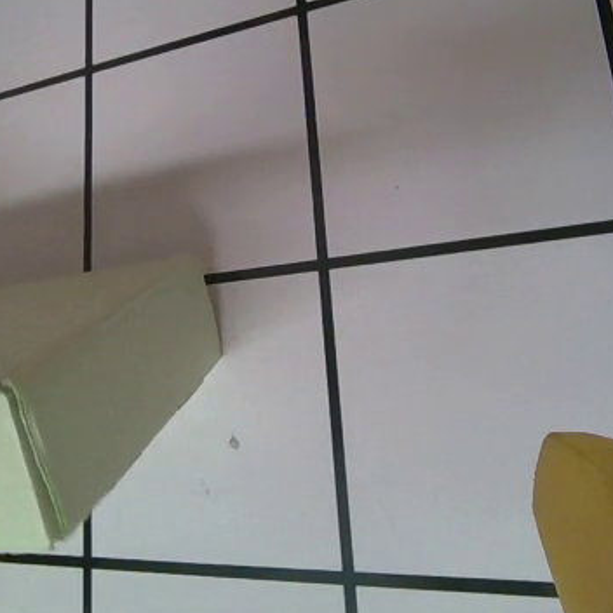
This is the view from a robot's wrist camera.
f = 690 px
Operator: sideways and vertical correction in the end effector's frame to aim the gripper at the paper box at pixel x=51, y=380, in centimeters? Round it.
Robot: 4 cm to the left, then 3 cm down
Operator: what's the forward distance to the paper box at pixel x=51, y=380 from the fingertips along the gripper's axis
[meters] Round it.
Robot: ~0.06 m
